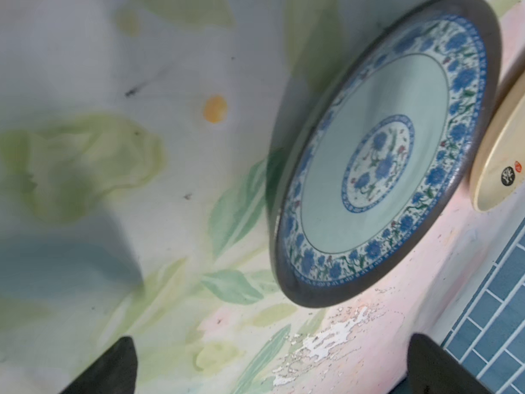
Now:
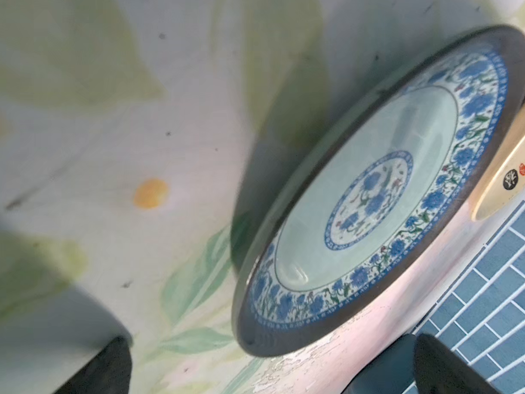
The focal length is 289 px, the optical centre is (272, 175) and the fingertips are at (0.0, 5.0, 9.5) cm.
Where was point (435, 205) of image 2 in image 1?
[438, 181]
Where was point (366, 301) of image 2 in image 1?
[380, 275]
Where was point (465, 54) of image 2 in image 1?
[446, 23]
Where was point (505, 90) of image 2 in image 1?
[485, 64]
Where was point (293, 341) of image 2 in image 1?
[317, 296]
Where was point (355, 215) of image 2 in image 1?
[367, 176]
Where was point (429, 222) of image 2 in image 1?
[434, 197]
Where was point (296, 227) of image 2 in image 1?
[318, 172]
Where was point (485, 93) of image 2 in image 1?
[468, 68]
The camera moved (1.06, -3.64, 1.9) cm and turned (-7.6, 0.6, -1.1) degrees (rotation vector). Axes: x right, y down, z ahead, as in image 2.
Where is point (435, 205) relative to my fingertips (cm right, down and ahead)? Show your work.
In image 1: (438, 181)
Lens distortion: small
With the camera's turn undone = (438, 181) rotated by (7.6, -0.6, 1.1) degrees = (435, 146)
Disparity in y = 146 - 205 = -59 px
Pixels from centre = 146 - 175 = -29 px
Depth = (focal length * move down - pixels from centre * move ahead) / disparity = (289 * (-3.64) - (-29) * 1.9) / (-59) = (-1051.96 - (-55.1)) / (-59) = -996.86 / (-59) = 16.9 cm
Right of the camera: about 9.6 cm
Down from the camera: about 1.6 cm
From the fingertips = (right, down, depth) - fingertips = (9.6, 1.6, 16.9) - (0.0, 5.0, 9.5) = (9.6, -3.4, 7.4) cm
Between the fingers? no
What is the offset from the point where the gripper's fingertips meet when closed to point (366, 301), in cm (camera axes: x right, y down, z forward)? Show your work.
In image 1: (380, 275)
Lens distortion: small
With the camera's turn undone = (380, 275) rotated by (7.6, -0.6, 1.1) degrees = (371, 235)
Disparity in y = 235 - 301 = -66 px
Pixels from centre = 235 - 175 = 60 px
Depth = (focal length * move down - pixels from centre * move ahead) / disparity = (289 * (-3.64) - 60 * 1.9) / (-66) = (-1051.96 - 114) / (-66) = -1165.96 / (-66) = 17.7 cm
Right of the camera: about 5.8 cm
Down from the camera: about 7.2 cm
From the fingertips = (right, down, depth) - fingertips = (5.8, 7.2, 17.7) - (0.0, 5.0, 9.5) = (5.8, 2.2, 8.2) cm
Between the fingers? no
